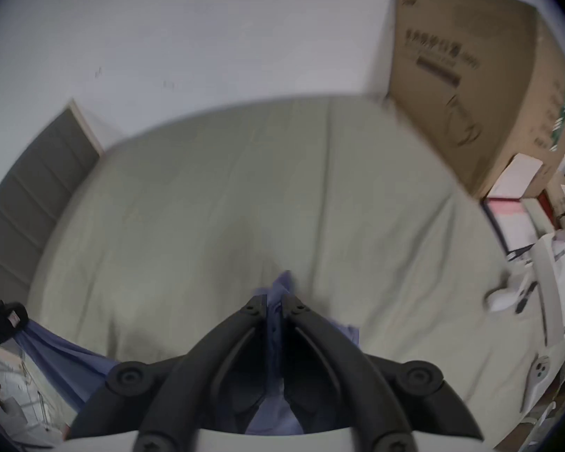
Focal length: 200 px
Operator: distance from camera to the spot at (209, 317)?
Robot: 11 inches
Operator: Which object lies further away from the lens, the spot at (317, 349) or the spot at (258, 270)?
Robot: The spot at (258, 270)
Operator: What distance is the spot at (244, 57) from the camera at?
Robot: 22 inches
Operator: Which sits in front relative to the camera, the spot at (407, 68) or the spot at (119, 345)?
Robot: The spot at (119, 345)
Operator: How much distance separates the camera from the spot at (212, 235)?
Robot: 14 inches
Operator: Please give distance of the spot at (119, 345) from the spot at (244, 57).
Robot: 36 inches
